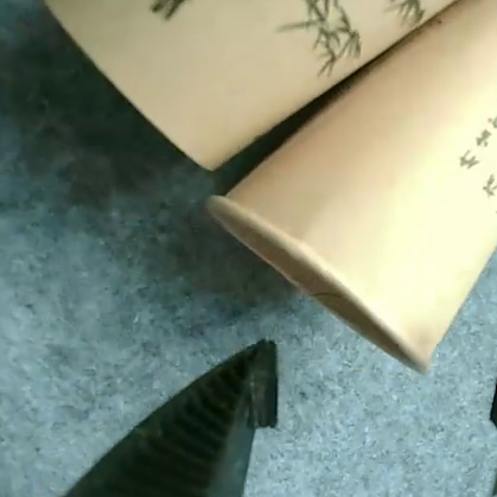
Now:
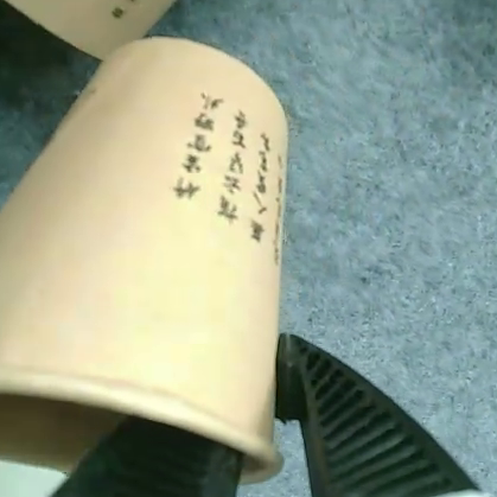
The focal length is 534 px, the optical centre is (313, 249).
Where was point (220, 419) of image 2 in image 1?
moved
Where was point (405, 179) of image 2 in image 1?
hidden
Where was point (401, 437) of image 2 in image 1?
on the gripper
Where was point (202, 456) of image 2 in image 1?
on the gripper
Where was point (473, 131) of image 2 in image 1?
hidden
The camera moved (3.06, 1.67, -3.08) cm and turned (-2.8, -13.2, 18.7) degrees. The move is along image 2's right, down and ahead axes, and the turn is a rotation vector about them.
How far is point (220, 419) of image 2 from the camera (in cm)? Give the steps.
In image 1: it moved, so can't triangulate
Depth by eye ~ 8.7 cm
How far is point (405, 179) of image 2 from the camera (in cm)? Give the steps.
In image 1: hidden, so can't triangulate
Depth by eye ~ 21.5 cm
